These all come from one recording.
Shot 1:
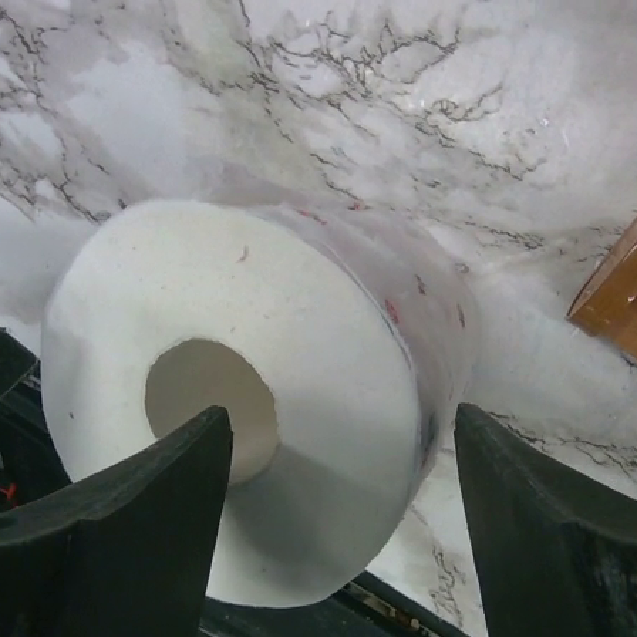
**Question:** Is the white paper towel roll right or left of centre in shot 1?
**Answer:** left

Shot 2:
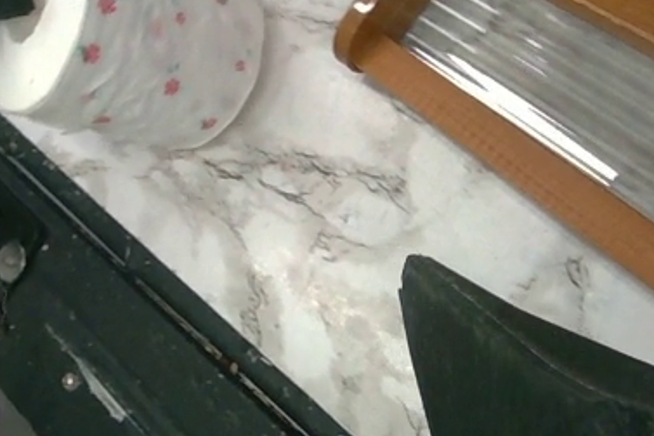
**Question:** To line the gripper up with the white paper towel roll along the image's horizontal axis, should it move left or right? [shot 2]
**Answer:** left

